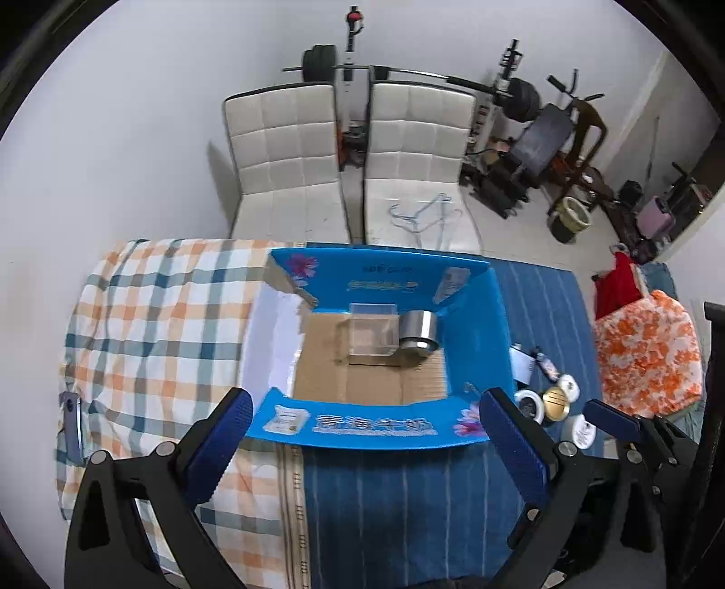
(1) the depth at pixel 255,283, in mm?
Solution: About 468 mm.
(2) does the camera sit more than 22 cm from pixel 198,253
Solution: Yes.
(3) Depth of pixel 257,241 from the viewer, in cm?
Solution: About 50.5 cm.
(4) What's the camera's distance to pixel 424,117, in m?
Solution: About 0.802 m.
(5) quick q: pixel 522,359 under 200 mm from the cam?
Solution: No.
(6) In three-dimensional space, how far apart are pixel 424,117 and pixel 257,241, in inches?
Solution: About 29.7 in.
